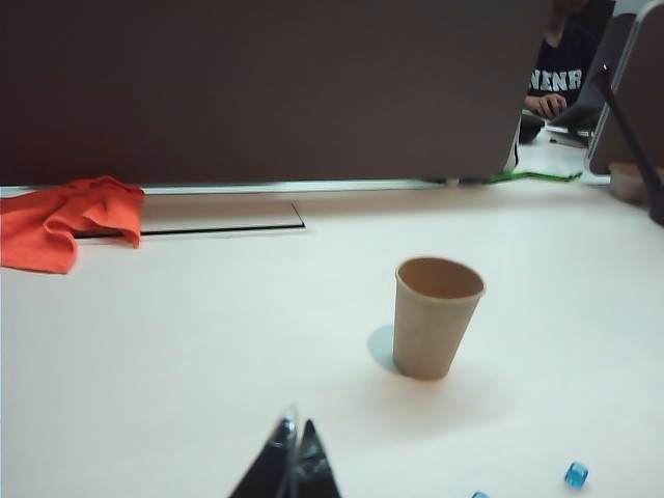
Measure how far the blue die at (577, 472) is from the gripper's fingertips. 31.4 centimeters
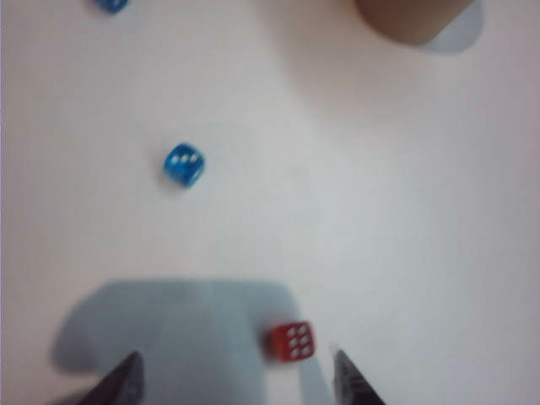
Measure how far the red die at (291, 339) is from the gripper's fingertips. 4.0 centimeters
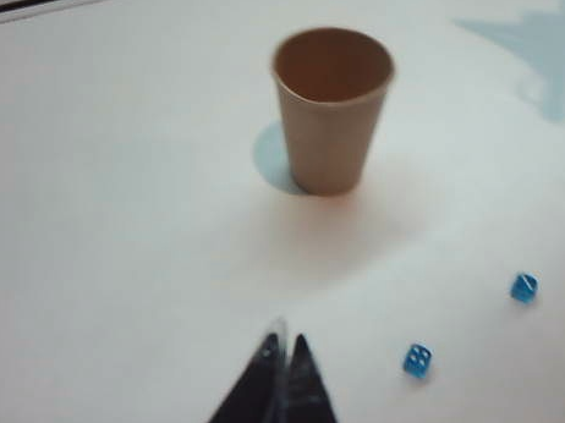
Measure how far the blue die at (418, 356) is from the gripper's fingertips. 21.4 centimeters
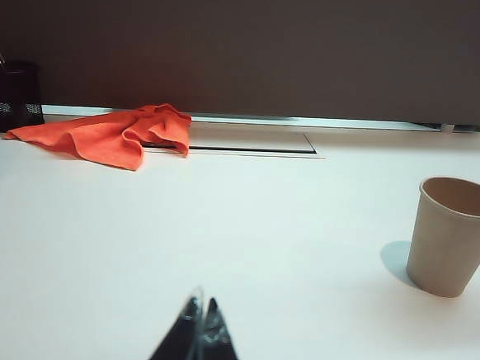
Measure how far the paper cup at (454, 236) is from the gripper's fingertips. 28.6 centimeters
